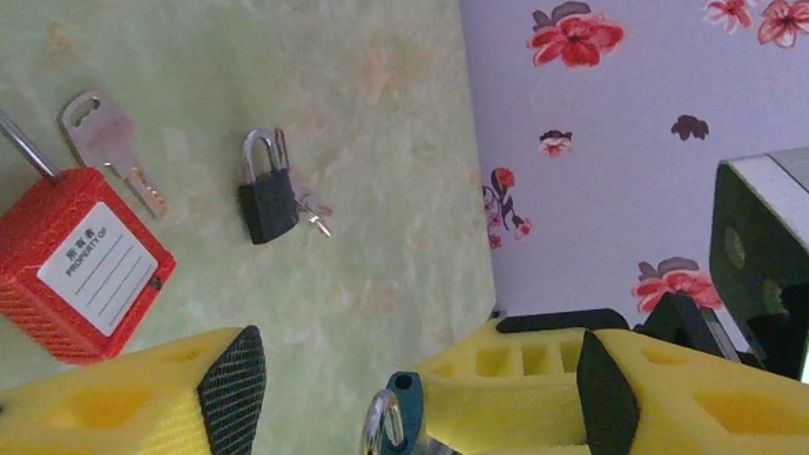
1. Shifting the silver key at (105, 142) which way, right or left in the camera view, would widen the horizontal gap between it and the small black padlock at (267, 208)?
left
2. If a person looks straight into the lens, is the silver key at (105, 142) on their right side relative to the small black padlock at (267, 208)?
yes
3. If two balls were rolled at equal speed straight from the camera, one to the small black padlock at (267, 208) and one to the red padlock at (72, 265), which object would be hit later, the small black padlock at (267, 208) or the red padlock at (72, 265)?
the small black padlock
